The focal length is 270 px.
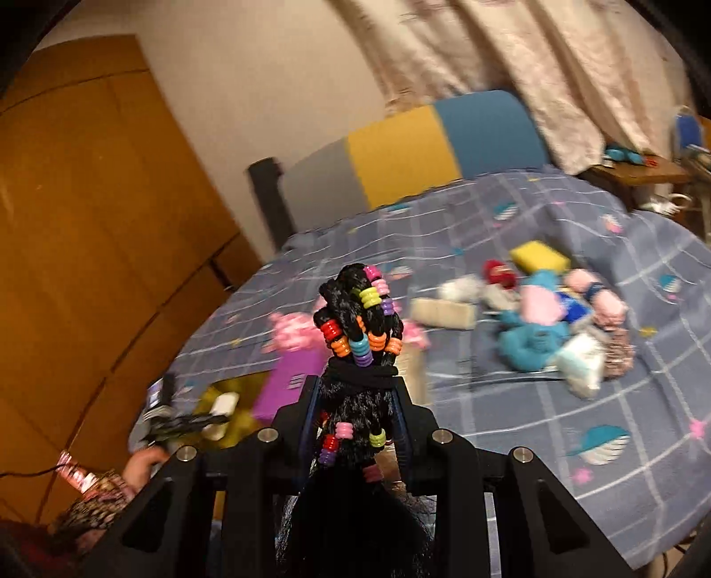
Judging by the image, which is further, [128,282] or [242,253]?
[242,253]

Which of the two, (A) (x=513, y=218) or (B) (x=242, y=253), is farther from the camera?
(B) (x=242, y=253)

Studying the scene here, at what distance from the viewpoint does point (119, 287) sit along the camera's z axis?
813 mm

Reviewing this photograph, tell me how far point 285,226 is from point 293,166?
30.6cm

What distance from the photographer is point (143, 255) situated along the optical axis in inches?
36.76

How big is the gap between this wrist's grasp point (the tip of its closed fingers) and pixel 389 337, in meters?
0.04

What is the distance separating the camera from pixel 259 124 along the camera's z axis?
44.10 inches

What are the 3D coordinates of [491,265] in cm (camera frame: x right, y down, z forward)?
(25.6, -8.4, 45.6)

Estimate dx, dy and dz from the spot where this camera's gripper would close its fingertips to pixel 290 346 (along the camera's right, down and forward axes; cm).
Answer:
(-10.6, 2.4, 32.2)

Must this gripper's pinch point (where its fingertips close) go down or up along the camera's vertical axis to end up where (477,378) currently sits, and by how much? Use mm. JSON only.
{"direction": "down", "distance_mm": 54}

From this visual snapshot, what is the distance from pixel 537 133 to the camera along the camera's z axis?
681mm

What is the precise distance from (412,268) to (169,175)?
1.34m

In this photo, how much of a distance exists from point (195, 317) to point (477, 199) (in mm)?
1269

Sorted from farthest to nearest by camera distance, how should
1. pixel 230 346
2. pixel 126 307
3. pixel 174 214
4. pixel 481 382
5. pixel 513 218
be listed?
pixel 174 214 > pixel 126 307 > pixel 230 346 > pixel 513 218 > pixel 481 382

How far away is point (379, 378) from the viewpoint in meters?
0.10

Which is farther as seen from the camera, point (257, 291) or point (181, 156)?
point (181, 156)

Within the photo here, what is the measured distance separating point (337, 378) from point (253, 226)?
166.0cm

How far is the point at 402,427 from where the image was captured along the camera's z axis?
0.08 meters

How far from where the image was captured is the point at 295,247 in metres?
1.14

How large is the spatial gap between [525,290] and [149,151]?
5.401ft

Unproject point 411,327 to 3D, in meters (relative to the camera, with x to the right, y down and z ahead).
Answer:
(0.090, 0.025, 0.413)

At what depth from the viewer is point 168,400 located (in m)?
0.35

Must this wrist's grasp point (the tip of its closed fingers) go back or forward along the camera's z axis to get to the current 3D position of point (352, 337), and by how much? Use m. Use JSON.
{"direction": "back", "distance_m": 0.033}

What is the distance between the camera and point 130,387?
776 mm

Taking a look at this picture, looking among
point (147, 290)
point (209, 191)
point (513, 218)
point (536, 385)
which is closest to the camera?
point (536, 385)

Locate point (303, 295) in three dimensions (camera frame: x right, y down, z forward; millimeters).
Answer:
(-137, -41, 749)

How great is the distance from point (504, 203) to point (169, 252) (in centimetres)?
135.8
